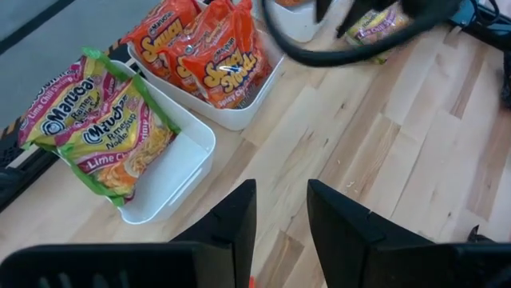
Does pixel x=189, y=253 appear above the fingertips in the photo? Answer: no
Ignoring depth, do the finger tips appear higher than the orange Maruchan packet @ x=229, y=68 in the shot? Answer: no
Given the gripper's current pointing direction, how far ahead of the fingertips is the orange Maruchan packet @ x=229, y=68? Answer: 10.1 inches
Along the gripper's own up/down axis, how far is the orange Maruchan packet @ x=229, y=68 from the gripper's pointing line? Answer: 1.4 inches up
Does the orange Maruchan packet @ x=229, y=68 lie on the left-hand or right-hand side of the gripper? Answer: left
